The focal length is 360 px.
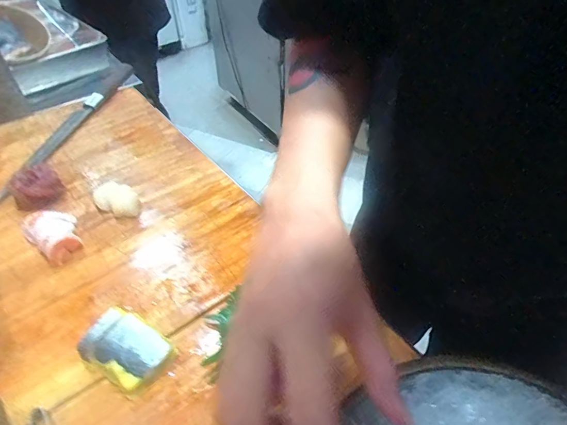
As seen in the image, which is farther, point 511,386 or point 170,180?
point 170,180

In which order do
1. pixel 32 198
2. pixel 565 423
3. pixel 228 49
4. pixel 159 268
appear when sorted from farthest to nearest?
pixel 228 49, pixel 32 198, pixel 159 268, pixel 565 423

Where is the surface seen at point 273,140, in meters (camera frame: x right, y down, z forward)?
(-0.056, -0.411, 2.052)

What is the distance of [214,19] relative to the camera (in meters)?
1.819

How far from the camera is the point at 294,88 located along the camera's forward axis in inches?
11.96

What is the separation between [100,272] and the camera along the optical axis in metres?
0.382

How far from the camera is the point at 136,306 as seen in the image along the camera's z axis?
1.157ft

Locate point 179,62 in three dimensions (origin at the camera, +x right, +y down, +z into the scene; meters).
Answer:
(-0.762, -1.105, 2.661)

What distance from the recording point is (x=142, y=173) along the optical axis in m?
0.500

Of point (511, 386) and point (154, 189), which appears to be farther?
point (154, 189)

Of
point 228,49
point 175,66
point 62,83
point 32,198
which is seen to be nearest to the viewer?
point 32,198

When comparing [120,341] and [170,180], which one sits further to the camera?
[170,180]

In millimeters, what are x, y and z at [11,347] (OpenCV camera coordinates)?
(-244, 121, 325)

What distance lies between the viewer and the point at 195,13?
2524 millimetres

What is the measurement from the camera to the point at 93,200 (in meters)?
0.454

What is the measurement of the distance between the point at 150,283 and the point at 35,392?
126mm

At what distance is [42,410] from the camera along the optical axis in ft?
0.934

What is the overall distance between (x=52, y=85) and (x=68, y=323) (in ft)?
1.869

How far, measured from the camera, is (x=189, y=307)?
355mm

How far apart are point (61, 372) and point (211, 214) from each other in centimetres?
21.5

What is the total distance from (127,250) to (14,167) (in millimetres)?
250

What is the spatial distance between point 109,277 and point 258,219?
6.78 inches

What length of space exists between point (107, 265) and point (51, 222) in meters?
0.085
